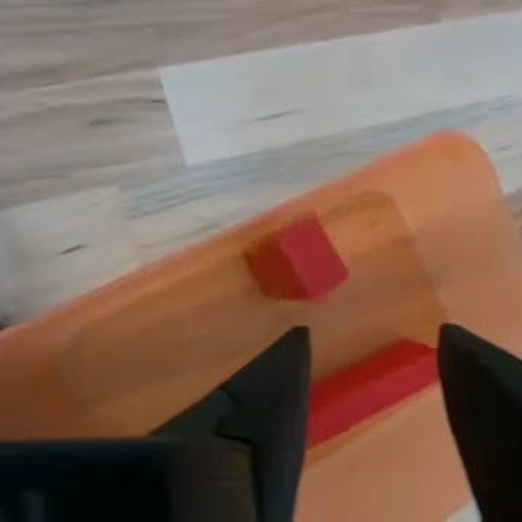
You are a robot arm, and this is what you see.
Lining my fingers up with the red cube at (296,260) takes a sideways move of 2.3 cm left.
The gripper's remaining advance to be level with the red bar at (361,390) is 7.4 cm.
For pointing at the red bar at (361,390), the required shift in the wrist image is down.
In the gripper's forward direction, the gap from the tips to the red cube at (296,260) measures 7.2 cm.
